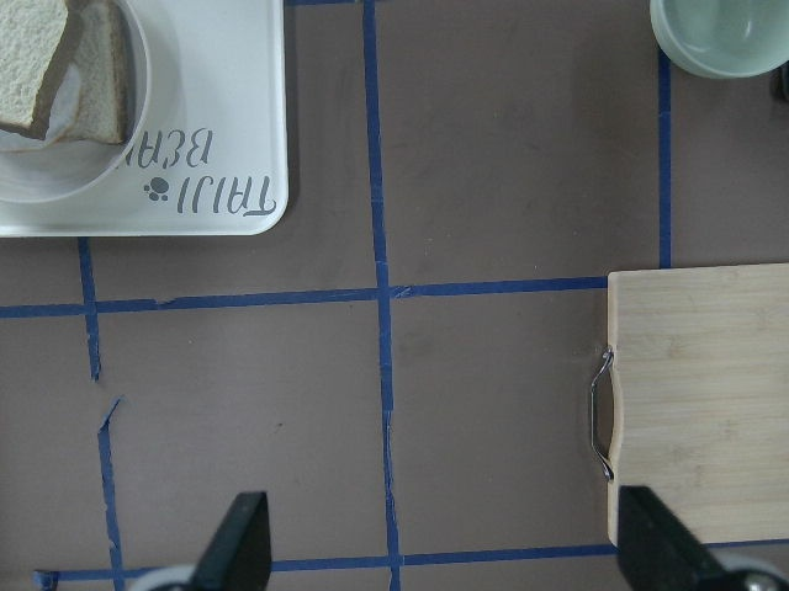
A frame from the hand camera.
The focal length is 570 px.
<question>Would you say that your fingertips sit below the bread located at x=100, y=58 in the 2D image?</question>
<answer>Yes</answer>
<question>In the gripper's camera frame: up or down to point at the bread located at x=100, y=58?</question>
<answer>Up</answer>
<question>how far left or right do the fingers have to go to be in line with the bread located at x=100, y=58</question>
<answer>Left: 238 millimetres</answer>
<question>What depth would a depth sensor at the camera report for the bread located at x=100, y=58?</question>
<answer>429 millimetres</answer>
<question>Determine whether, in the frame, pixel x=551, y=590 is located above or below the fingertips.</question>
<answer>Below</answer>
